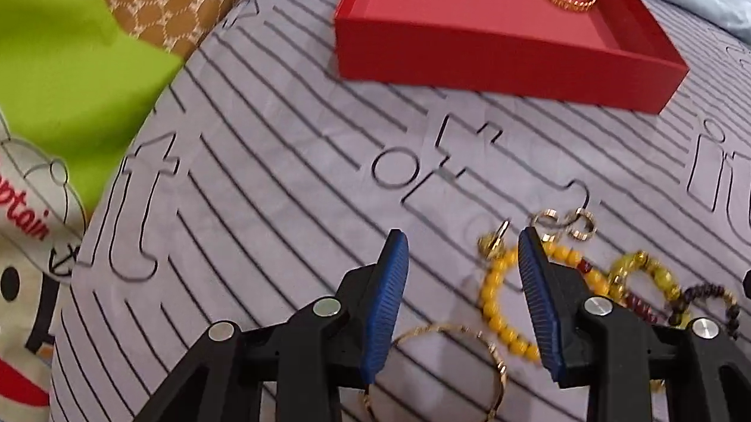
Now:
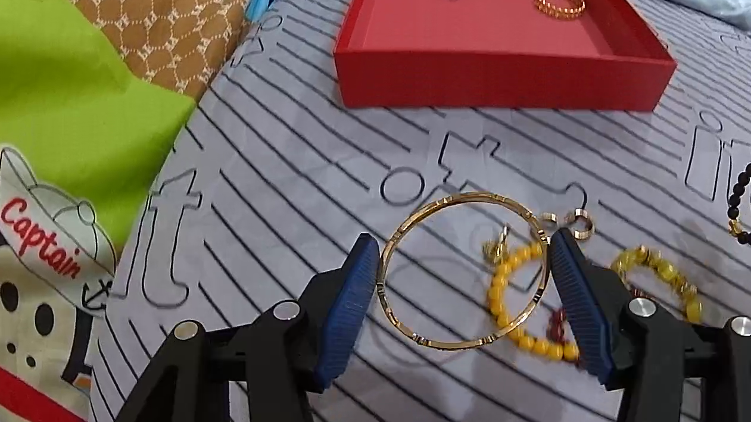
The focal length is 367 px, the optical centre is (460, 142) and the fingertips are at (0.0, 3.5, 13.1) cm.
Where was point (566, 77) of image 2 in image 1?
[574, 69]
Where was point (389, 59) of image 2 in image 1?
[394, 29]
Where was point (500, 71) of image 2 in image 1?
[510, 54]
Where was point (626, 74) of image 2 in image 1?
[635, 73]
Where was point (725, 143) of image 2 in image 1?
[727, 155]
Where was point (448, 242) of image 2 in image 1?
[441, 232]
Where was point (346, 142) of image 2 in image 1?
[339, 116]
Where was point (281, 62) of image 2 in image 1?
[276, 27]
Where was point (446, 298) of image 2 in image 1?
[436, 293]
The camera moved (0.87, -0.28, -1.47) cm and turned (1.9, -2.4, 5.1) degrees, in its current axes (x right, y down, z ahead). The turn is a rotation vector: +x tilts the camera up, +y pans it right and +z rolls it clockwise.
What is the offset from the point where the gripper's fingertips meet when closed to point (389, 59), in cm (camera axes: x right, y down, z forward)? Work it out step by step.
Match in image 1: (394, 29)
Lens distortion: too large to triangulate
Depth by eye: about 21.8 cm
Right of the camera: about -4.4 cm
Down from the camera: about -5.1 cm
Offset = (right, down, depth) - fingertips = (-4.4, -5.1, 21.8) - (0.0, 3.5, 13.1) = (-4.4, -8.6, 8.7) cm
Is that point where the fingertips would close? no
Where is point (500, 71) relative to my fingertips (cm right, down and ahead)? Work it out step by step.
Match in image 1: (510, 54)
Lens distortion: small
With the camera's turn undone = (510, 54) rotated by (-1.9, 2.4, -5.1) degrees = (518, 62)
Parallax in x = 518 - 500 = 18 px
Pixels from centre = 518 - 460 = 58 px
Depth = (focal length * move right - pixels from centre * move ahead) / parallax = (367 * 0.87 - 58 * (-1.47)) / 18 = (319.29 - (-85.26)) / 18 = 404.55 / 18 = 22.5 cm
Right of the camera = (x - centre x) * depth / focal length = (500 - 460) * 22.5 / 367 = 2.5 cm
Down from the camera = (y - centre y) * depth / focal length = (71 - 142) * 22.5 / 367 = -4.4 cm
Offset = (right, down, depth) - fingertips = (2.5, -4.4, 22.5) - (0.0, 3.5, 13.1) = (2.5, -7.9, 9.4) cm
Is that point where the fingertips would close? no
